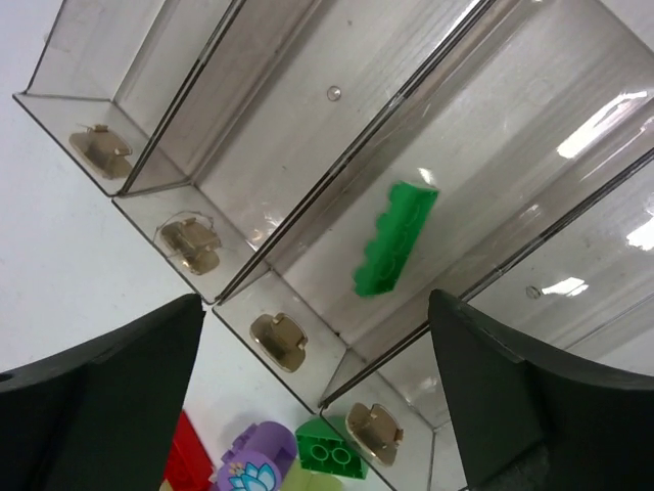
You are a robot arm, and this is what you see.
1. Check if pixel 536,433 is closer to camera than pixel 244,15.
Yes
2. is pixel 270,54 behind pixel 250,233 depth-wise
No
3. Length of the straight line joining pixel 250,233 and pixel 270,54?
About 110 mm apart.
